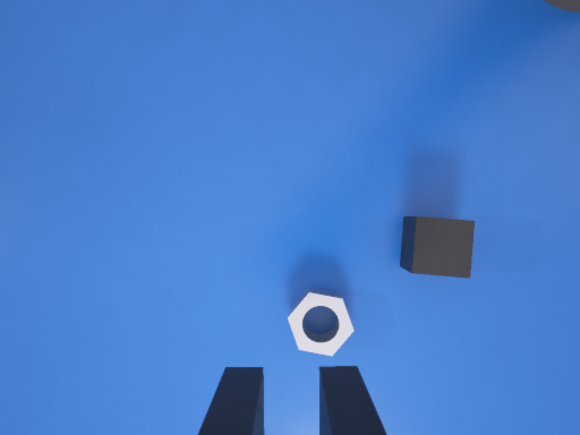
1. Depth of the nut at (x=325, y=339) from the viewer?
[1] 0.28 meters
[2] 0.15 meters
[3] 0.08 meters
[1]
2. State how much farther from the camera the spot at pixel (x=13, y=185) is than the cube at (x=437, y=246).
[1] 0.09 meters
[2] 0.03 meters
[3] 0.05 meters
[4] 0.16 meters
[3]
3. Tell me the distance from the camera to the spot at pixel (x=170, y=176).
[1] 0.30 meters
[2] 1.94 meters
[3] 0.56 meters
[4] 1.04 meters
[1]
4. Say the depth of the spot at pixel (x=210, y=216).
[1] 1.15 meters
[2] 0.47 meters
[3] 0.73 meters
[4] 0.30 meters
[4]
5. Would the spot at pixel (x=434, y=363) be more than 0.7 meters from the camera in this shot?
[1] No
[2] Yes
[1]
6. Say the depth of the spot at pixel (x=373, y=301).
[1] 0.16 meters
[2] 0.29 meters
[2]
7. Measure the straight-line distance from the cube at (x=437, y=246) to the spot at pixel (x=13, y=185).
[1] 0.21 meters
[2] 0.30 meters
[2]
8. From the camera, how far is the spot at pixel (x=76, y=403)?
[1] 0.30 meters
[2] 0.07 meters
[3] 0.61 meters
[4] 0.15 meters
[1]
